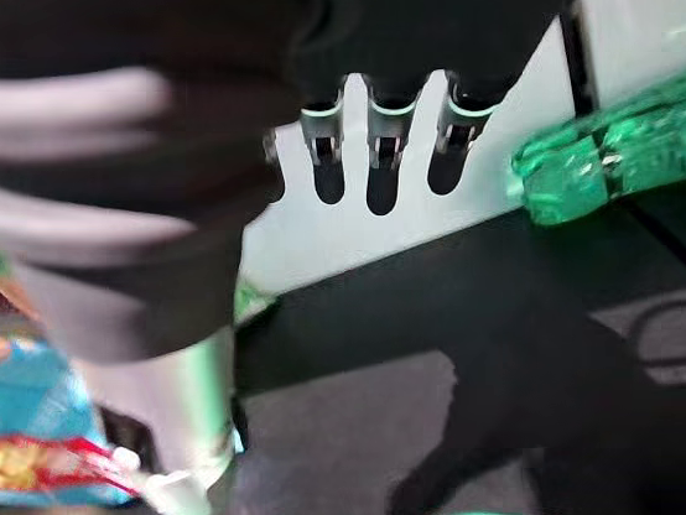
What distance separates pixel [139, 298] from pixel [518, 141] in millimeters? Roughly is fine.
308 millimeters.
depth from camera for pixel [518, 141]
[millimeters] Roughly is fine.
306 millimeters.
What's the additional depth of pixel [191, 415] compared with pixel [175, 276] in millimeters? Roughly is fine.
21 millimeters.
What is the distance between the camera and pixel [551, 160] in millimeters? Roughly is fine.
277 millimeters.
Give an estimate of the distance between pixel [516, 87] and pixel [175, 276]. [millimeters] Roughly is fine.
297 millimeters.
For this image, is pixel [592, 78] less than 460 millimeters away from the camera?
Yes.
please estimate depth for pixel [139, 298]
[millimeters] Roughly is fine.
60 millimeters.
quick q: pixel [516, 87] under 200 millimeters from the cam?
No.
